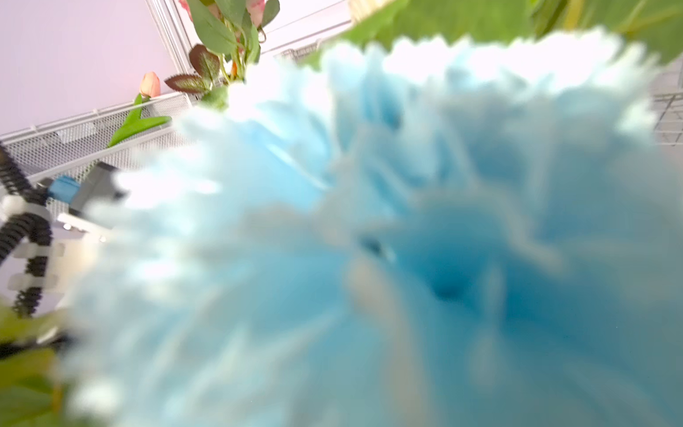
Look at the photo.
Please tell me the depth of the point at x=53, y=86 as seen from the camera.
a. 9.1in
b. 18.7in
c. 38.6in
b. 18.7in
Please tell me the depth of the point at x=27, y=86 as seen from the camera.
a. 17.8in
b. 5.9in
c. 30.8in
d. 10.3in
a. 17.8in
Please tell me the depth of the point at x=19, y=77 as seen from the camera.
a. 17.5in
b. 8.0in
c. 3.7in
a. 17.5in
